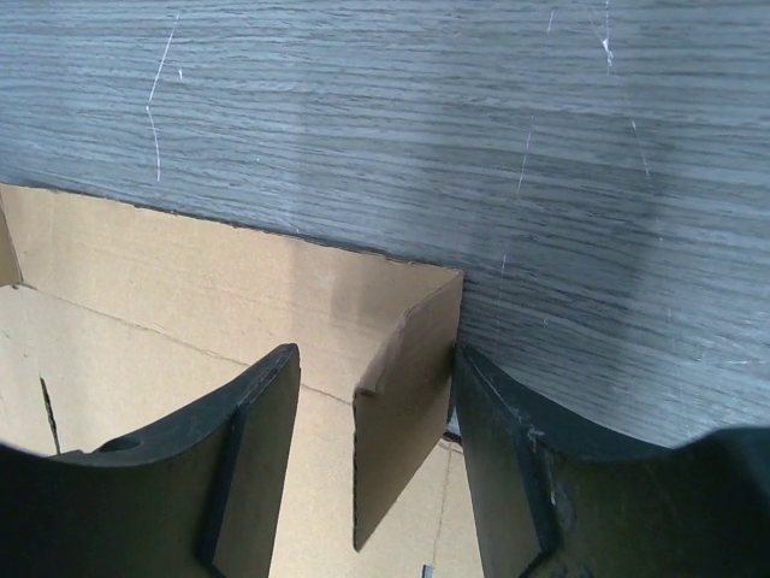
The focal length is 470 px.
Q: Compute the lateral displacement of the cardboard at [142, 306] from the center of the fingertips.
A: Left 11.0 cm.
